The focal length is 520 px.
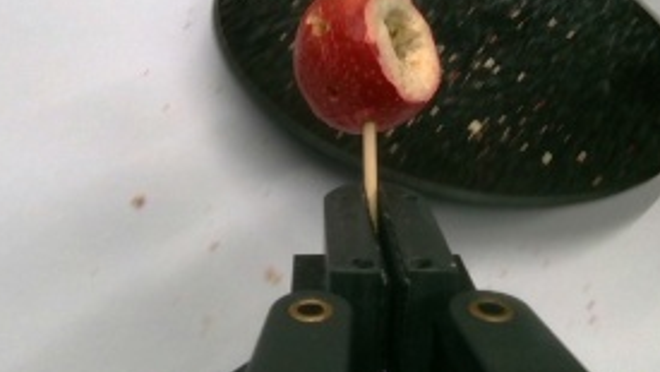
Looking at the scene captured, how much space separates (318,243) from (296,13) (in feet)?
0.386

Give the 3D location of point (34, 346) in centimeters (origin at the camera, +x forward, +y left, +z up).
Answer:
(14.3, 8.3, -4.5)

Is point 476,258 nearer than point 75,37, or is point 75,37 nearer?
point 476,258

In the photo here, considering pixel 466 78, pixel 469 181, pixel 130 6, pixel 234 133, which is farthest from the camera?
pixel 130 6

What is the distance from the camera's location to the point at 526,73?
0.781ft

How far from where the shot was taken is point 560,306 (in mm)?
172

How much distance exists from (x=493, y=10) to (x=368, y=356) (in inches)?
9.35

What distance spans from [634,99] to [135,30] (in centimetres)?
22.2

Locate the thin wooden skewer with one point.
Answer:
[368,166]

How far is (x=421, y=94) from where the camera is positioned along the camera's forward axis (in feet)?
0.293

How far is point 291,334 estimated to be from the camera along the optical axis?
6.3 cm

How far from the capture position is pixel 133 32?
23.8 centimetres

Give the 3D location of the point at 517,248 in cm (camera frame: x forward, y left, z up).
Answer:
(18.5, -6.6, -2.2)

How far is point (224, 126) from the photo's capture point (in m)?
0.206

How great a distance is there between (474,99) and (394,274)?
0.159m

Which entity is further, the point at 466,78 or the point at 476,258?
the point at 466,78

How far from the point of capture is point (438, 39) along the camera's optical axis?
9.74 inches

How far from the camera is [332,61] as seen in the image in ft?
0.285
